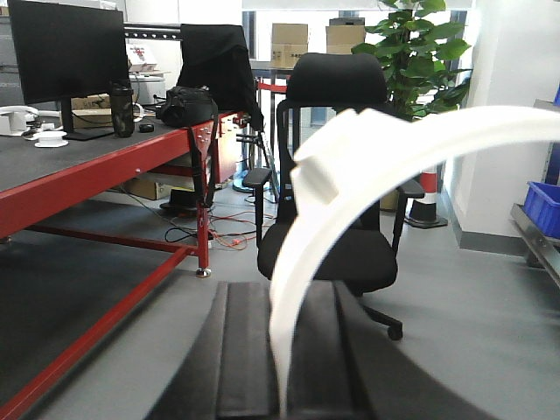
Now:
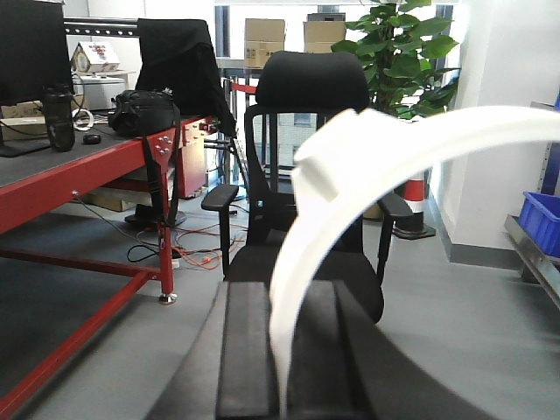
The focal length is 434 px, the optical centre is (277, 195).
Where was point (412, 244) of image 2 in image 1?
[425, 232]
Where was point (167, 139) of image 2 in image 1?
[207, 130]
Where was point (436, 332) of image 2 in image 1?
[444, 306]
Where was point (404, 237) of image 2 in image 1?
[417, 226]
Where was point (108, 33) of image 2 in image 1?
[153, 37]
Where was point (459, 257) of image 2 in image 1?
[469, 244]
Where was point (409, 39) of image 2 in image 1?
[424, 42]
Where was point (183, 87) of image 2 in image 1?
[219, 84]
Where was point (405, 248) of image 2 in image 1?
[418, 236]
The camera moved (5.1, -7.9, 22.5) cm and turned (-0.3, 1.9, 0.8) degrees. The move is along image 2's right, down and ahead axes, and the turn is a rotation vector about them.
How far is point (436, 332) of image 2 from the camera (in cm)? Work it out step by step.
Same point in image 1: (444, 306)
Lens distortion: small
Without the rotation = (444, 306) rotated by (0.3, -1.9, -0.8) degrees = (429, 300)
Disparity in y = 300 - 332 = -32 px
Pixels from centre = 300 - 195 = 105 px
Depth = (focal length * move down - pixels from centre * move ahead) / disparity = (434 * (-7.9) - 105 * 22.5) / (-32) = (-3428.6 - 2362.5) / (-32) = -5791.1 / (-32) = 181.0 cm
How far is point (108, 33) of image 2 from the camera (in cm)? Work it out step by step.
Same point in image 1: (153, 37)
Lens distortion: small
Without the rotation = (153, 37) rotated by (0.3, -1.9, -0.8) degrees = (135, 35)
Disparity in x = 135 - 108 = 27 px
Pixels from centre = 135 - 277 = -142 px
Depth = (focal length * move right - pixels from centre * move ahead) / disparity = (434 * 5.1 - (-142) * 22.5) / 27 = (2213.4 - (-3195)) / 27 = 5408.4 / 27 = 200.3 cm
